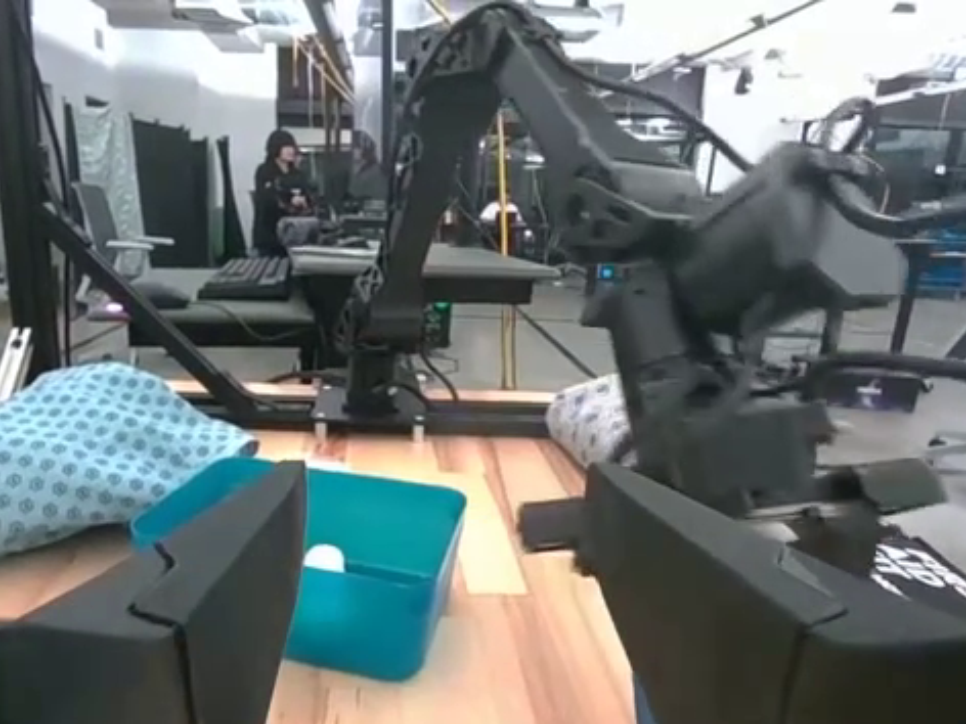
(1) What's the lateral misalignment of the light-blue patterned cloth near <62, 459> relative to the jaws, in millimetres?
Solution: Close to 242 mm left.
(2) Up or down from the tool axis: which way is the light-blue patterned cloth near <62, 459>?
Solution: Shift down.
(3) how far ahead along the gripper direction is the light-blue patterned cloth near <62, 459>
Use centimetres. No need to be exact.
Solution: Around 31 cm to go.
